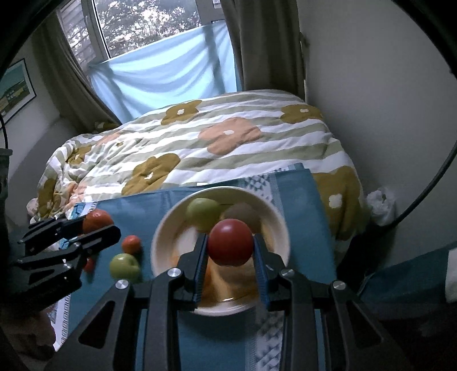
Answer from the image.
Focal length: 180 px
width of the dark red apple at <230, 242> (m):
0.029
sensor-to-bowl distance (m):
0.263
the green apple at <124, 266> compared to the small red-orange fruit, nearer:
green apple
